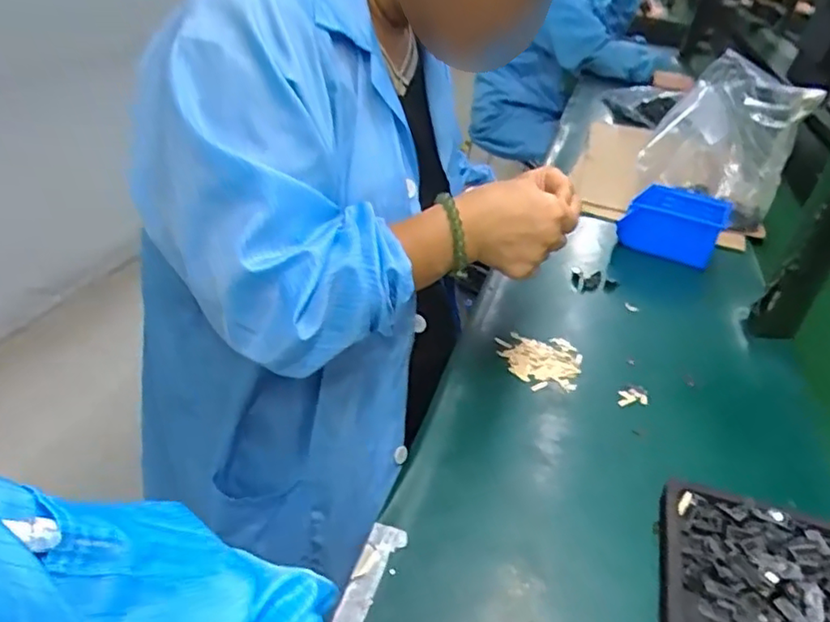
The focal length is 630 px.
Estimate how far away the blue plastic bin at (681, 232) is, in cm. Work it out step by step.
Opposite edges: (626, 210), (718, 237)
Physical size ≈ 13.8 cm
Size in the image = √((718 - 626)² + (237 - 210)²) = 96 px
Depth = focal length · physical size / size in the image = 630 · 13.8 / 96 = 90.6 cm
